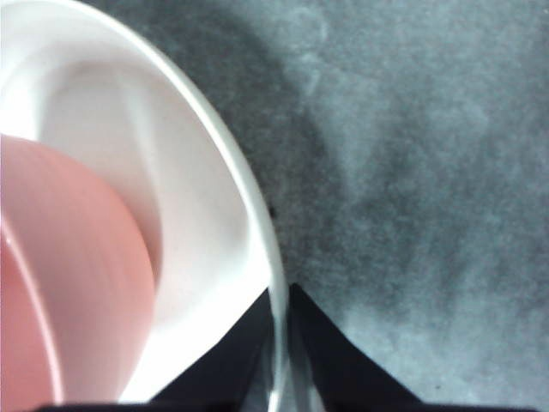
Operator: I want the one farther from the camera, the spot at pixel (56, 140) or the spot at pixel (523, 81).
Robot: spot at pixel (56, 140)
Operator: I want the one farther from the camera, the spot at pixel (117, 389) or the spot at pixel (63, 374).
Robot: spot at pixel (117, 389)
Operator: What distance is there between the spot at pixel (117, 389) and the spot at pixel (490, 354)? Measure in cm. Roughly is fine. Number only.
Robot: 11
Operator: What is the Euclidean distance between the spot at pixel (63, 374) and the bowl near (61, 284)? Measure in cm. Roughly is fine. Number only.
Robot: 2
